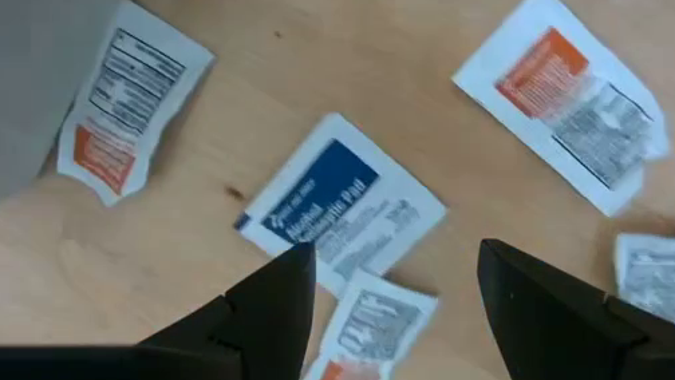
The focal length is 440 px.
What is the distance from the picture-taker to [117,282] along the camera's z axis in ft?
0.52

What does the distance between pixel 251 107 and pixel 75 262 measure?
0.293 ft

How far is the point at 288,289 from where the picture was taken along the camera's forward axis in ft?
0.26

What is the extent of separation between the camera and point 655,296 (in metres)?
0.13

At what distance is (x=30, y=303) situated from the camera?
167mm

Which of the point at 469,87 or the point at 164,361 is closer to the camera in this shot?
the point at 164,361

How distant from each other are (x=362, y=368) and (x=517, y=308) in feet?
0.30

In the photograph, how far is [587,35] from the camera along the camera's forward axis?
4.39 inches

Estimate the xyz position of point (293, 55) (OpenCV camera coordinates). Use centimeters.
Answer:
(-1.2, -3.8, 12.3)

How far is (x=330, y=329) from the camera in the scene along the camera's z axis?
156 millimetres

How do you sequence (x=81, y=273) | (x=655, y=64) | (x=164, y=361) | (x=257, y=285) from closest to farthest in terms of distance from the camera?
(x=164, y=361), (x=257, y=285), (x=655, y=64), (x=81, y=273)

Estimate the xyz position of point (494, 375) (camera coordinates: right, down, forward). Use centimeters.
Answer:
(5.7, 6.8, 15.6)

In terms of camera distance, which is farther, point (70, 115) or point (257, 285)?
point (70, 115)

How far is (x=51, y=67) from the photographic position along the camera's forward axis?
111 millimetres

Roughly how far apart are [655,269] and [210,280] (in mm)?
146

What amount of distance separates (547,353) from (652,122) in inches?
3.27

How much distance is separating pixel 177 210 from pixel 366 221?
0.06 metres

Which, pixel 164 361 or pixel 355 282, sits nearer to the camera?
pixel 164 361

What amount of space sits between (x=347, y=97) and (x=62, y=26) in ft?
0.24

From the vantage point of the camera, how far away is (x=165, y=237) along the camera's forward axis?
0.492 feet

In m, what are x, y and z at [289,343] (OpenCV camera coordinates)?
(-0.009, 0.028, 0.081)

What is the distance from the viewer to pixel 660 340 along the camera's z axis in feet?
0.18

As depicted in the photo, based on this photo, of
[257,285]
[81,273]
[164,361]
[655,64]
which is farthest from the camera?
[81,273]
